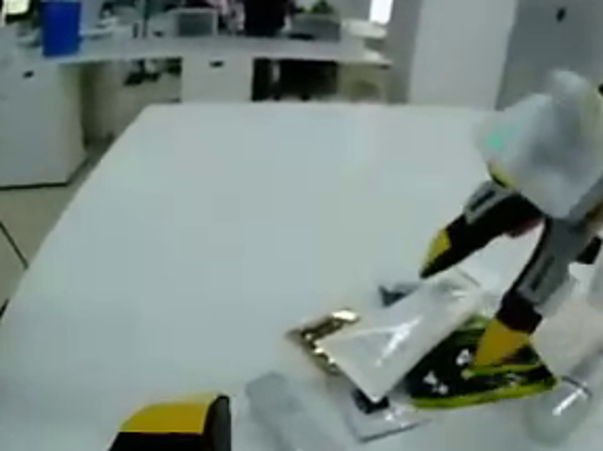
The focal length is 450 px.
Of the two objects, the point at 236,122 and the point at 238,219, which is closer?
the point at 238,219

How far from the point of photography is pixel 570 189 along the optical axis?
0.696 ft

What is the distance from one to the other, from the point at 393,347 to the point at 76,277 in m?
0.324

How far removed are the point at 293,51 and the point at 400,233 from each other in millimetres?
2310

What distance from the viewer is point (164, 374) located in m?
0.315

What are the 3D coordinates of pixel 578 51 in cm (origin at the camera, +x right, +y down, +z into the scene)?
(194.1, -130.3, 259.0)

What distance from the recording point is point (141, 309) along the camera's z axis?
382 mm

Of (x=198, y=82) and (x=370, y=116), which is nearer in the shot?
(x=370, y=116)

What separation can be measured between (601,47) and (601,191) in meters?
3.078

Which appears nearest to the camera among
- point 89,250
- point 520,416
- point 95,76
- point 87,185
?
point 520,416

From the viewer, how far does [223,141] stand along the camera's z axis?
82.0 centimetres

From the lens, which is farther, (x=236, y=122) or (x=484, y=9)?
(x=484, y=9)

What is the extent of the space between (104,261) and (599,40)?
10.590 feet

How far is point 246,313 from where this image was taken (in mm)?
384

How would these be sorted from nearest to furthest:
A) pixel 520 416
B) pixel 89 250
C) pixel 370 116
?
pixel 520 416 → pixel 89 250 → pixel 370 116

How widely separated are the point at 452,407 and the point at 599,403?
0.119 metres

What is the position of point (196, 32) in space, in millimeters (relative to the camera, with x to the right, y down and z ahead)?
(-990, -1581, 3482)

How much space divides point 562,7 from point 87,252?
11.678 ft

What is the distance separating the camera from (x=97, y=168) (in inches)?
26.83

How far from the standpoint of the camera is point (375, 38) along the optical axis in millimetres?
4502

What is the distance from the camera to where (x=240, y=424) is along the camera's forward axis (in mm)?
278

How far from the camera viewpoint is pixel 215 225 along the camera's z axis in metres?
0.525

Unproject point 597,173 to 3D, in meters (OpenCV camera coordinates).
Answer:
(0.160, -0.029, 0.203)
